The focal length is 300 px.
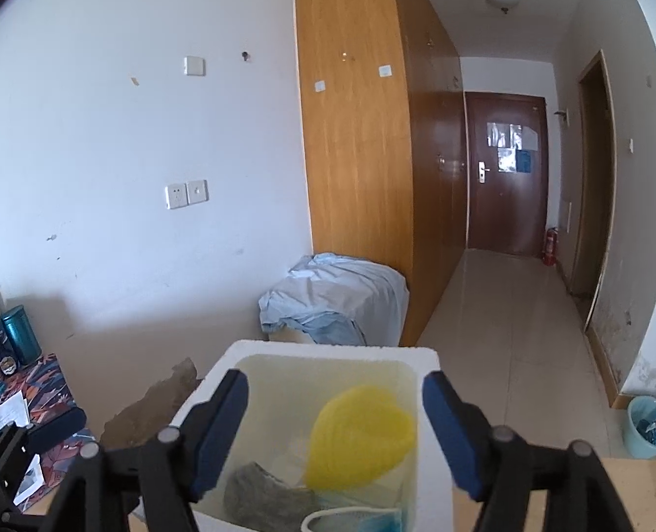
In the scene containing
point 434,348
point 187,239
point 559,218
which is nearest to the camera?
point 187,239

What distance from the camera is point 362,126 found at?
1337mm

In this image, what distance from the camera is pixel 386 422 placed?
0.160 metres

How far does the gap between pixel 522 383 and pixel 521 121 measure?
303.8cm

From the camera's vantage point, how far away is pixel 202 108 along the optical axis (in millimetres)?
976

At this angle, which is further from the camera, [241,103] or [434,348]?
[434,348]

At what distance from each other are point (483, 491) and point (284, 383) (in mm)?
192

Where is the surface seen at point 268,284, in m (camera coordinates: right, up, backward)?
(-0.288, -0.088, -1.423)

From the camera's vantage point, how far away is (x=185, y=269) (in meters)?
1.029

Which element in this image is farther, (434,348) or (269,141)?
(434,348)

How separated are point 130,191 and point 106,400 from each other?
70.6cm

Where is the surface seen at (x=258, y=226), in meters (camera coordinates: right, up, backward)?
(-0.315, 0.182, -1.331)

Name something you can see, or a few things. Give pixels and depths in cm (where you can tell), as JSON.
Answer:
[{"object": "blue face mask", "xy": [373, 530]}, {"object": "grey cloth", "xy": [265, 498], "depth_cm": 17.1}, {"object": "yellow mesh sponge", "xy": [361, 444]}]

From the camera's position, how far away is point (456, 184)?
8.202 ft

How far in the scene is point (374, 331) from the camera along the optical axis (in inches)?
48.17

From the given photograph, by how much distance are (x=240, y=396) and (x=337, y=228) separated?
1514 millimetres

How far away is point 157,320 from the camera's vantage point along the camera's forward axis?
0.936 metres

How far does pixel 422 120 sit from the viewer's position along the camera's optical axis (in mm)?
1396
